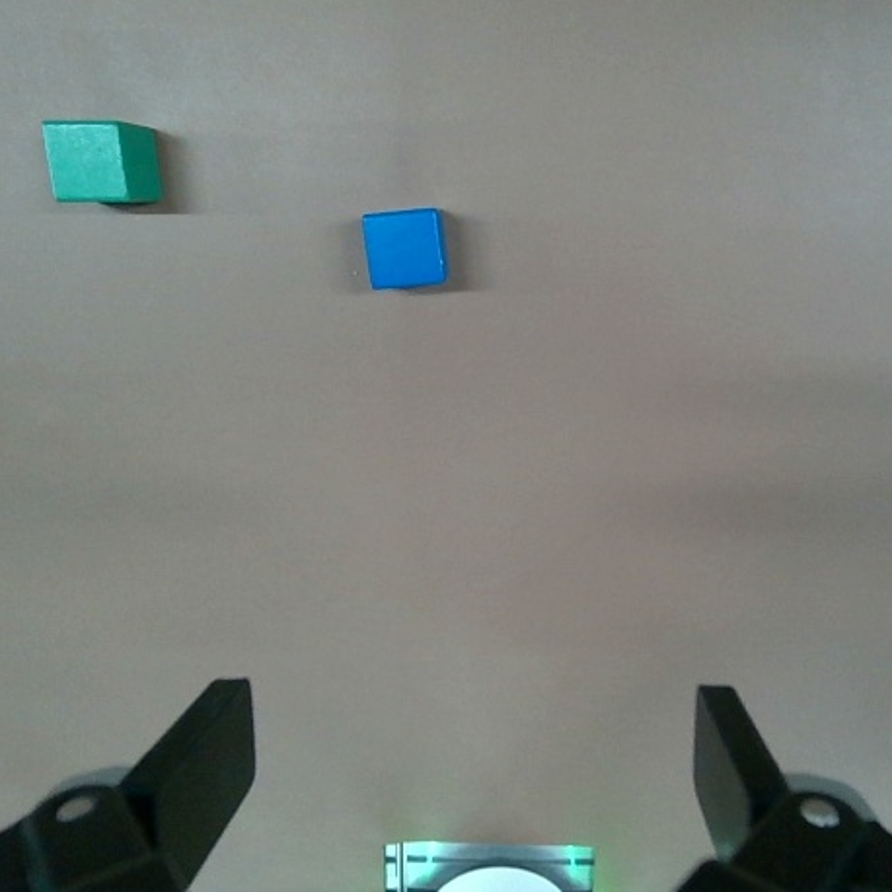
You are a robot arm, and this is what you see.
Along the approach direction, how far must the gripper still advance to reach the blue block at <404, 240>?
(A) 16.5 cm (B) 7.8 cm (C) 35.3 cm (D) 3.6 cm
(C)
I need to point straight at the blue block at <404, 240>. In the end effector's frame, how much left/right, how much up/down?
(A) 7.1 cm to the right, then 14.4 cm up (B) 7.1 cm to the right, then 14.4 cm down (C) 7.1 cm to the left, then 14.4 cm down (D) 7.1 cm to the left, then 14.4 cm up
(D)
